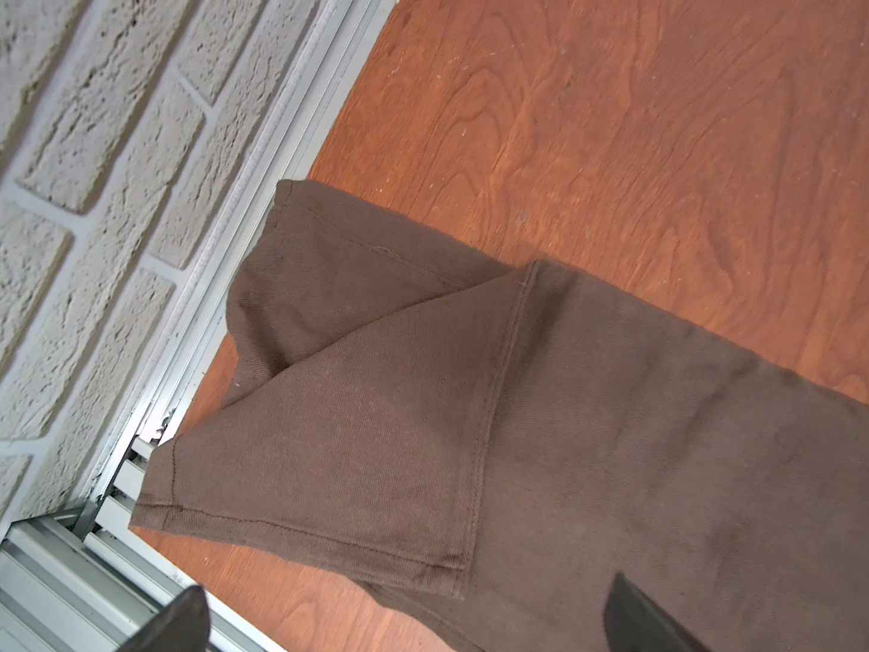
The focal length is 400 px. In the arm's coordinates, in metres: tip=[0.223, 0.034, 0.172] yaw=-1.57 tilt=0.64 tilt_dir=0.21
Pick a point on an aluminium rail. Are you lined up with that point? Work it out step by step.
Aluminium rail: pixel (244, 204)
Where the gripper would land if lowered vertically: (443, 499)
Offset right in the picture: about -0.174 m
Offset up in the picture: about 0.224 m
Picture right, in the arm's axes = (cos(yaw), sin(yaw)) = (cos(-1.57), sin(-1.57)) = (0.001, -1.000)
Picture up, in the arm's axes = (-sin(yaw), cos(yaw)) = (1.000, 0.001)
Move = offset right * picture right + offset up * picture up = -0.174 * (0.001, -1.000) + 0.224 * (1.000, 0.001) = (0.224, 0.174) m
New position = tip + move = (0.223, 0.034) + (0.224, 0.174) = (0.447, 0.208) m
Length of the move = sqrt(0.224^2 + 0.174^2) = 0.284 m
Lined up (within 0.02 m)? 0.284 >= 0.02, so no
